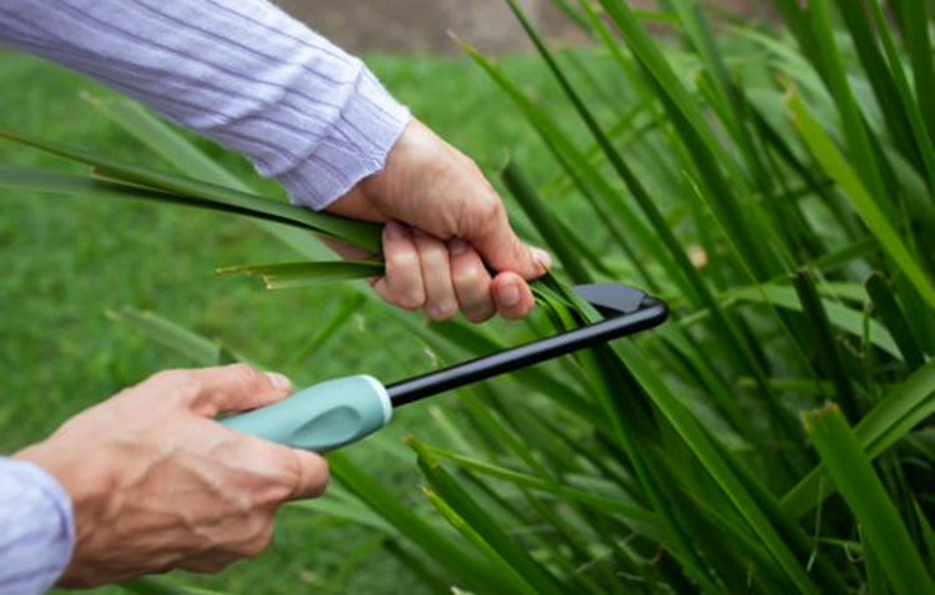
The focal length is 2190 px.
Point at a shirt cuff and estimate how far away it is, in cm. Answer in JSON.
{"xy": [349, 146], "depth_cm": 110.0}
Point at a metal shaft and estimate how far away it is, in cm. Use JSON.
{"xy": [526, 353], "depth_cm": 105.8}
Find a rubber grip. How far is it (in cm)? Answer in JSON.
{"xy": [321, 416], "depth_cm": 100.6}
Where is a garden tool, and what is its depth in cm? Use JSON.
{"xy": [378, 401], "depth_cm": 100.7}
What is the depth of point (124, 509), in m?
0.941
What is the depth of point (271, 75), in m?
1.093
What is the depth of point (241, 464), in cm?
96.1
